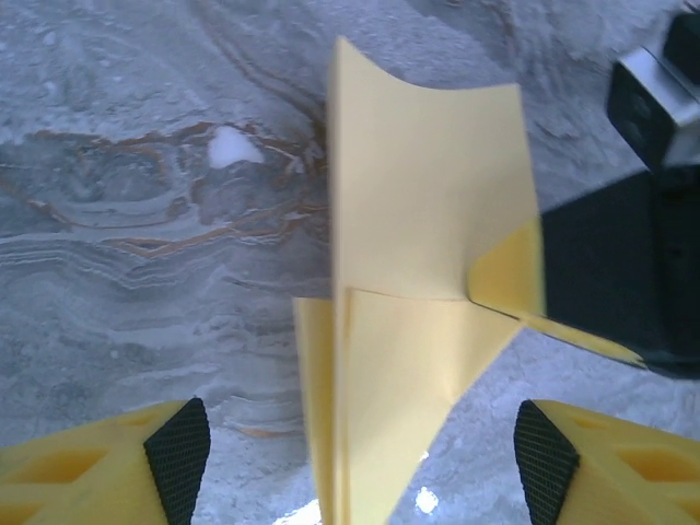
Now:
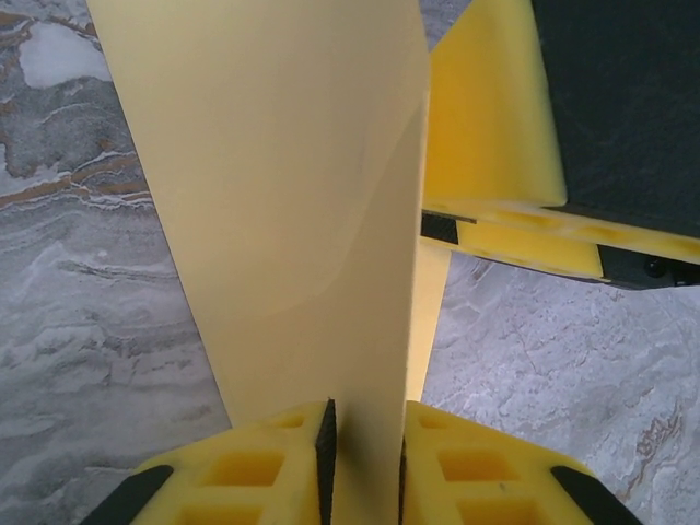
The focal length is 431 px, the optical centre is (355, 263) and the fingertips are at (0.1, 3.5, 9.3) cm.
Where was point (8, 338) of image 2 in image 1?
[197, 318]
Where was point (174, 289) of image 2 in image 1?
[283, 297]
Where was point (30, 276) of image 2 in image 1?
[208, 284]
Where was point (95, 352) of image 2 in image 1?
[239, 331]
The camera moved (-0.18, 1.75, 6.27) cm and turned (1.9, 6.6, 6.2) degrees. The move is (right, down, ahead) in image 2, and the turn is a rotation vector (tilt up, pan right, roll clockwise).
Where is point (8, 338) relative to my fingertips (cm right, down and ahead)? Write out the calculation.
Same point in image 1: (197, 318)
Lens distortion: small
With the camera's turn undone = (197, 318) rotated by (-1.9, -6.6, -6.2) degrees = (145, 356)
Shift in x = 145 - 8 = 137 px
Pixels from centre = 145 - 355 = -210 px
Depth = (focal length * move right - pixels from centre * move ahead) / shift = (431 * (-0.18) - (-210) * 6.27) / 137 = (-77.58 - (-1316.7)) / 137 = 1239.12 / 137 = 9.0 cm
Right of the camera = (x - centre x) * depth / focal length = (8 - 355) * 9.0 / 431 = -7.2 cm
Down from the camera = (y - centre y) * depth / focal length = (338 - 263) * 9.0 / 431 = 1.6 cm
From the fingertips = (right, down, depth) - fingertips = (-7.2, 1.6, 9.0) - (0.1, 3.5, 9.3) = (-7.3, -1.9, -0.3) cm
Is that point where the fingertips would close? no
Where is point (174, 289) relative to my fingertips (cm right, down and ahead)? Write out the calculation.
Same point in image 1: (283, 297)
Lens distortion: small
With the camera's turn undone = (283, 297) rotated by (-1.9, -6.6, -6.2) degrees = (236, 323)
Shift in x = 236 - 174 = 62 px
Pixels from centre = 236 - 355 = -119 px
Depth = (focal length * move right - pixels from centre * move ahead) / shift = (431 * (-0.18) - (-119) * 6.27) / 62 = (-77.58 - (-746.13)) / 62 = 668.55 / 62 = 10.8 cm
Right of the camera = (x - centre x) * depth / focal length = (174 - 355) * 10.8 / 431 = -4.5 cm
Down from the camera = (y - centre y) * depth / focal length = (289 - 263) * 10.8 / 431 = 0.7 cm
From the fingertips = (right, down, depth) - fingertips = (-4.5, 0.7, 10.8) - (0.1, 3.5, 9.3) = (-4.6, -2.8, 1.5) cm
Is that point where the fingertips would close? no
